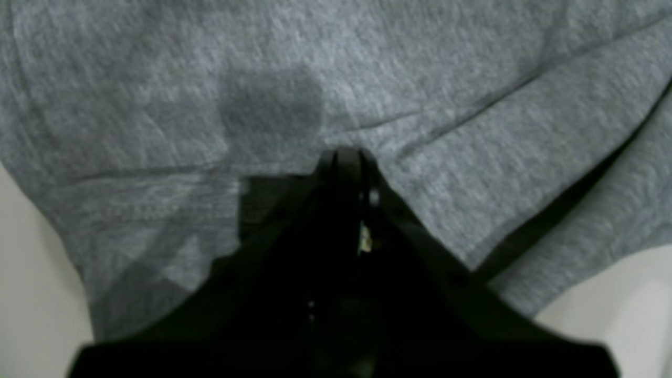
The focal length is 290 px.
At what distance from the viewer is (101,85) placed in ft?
0.359

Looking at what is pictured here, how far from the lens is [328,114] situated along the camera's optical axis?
12.0cm

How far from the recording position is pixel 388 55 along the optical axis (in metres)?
0.119

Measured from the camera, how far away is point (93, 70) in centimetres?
10.8

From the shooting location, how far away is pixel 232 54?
0.374 feet

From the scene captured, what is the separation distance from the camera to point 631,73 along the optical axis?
12.2 cm

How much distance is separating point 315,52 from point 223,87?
0.040 m

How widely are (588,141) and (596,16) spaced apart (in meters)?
0.055

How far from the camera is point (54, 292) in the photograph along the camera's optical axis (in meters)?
0.115

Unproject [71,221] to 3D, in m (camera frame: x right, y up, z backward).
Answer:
(-0.108, -0.012, -0.113)

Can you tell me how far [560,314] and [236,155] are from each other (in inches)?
6.82

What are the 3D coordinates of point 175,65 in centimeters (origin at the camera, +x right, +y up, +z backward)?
(-6.6, 5.1, -11.3)

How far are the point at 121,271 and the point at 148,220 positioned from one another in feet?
0.069

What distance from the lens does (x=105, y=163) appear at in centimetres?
11.4
